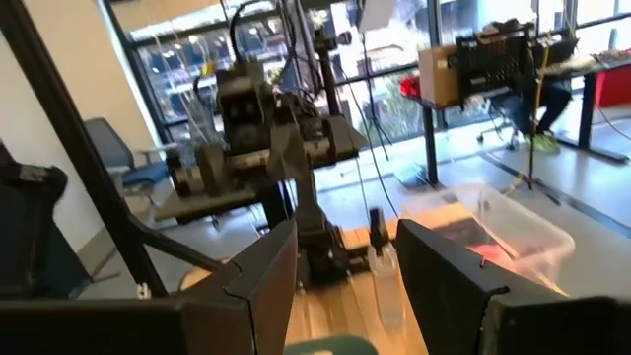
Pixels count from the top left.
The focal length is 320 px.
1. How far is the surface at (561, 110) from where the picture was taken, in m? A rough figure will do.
2.66 m.
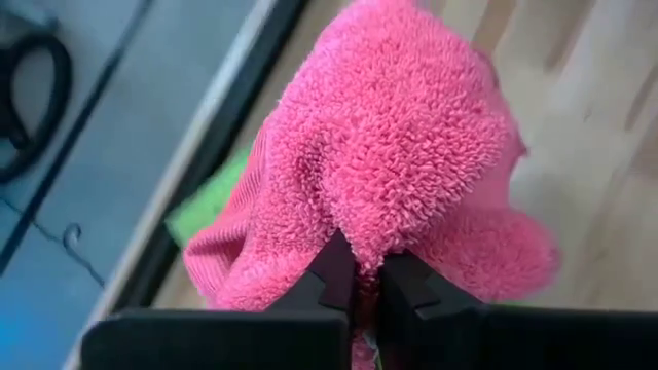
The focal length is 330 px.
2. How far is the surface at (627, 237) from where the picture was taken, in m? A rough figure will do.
0.18 m.
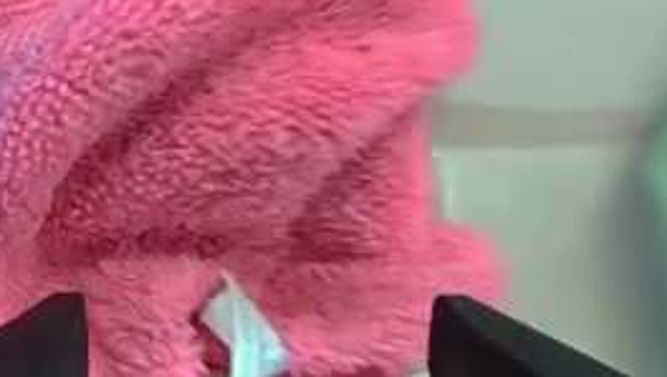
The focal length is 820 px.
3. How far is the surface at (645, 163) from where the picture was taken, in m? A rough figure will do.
0.26 m.
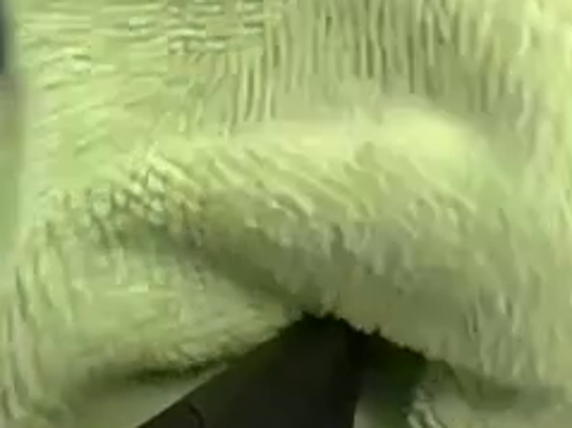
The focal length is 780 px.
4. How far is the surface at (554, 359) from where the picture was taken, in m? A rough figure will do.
0.08 m.
